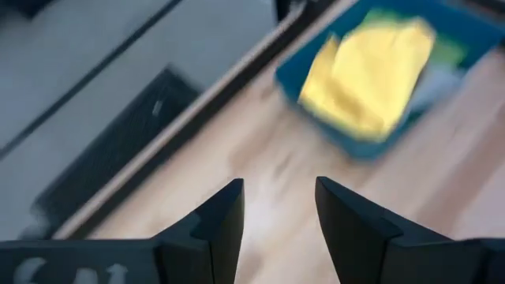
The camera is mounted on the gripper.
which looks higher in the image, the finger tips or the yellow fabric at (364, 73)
the yellow fabric at (364, 73)
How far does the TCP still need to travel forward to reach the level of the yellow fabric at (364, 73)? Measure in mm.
around 240 millimeters
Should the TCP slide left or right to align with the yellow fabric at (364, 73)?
right
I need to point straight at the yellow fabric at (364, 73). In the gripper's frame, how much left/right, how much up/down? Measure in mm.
right: 128 millimeters, up: 30 millimeters
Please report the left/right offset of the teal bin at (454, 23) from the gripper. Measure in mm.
right: 278 millimeters
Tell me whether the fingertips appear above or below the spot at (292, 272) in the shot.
above
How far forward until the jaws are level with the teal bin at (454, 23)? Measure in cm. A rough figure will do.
around 31 centimeters
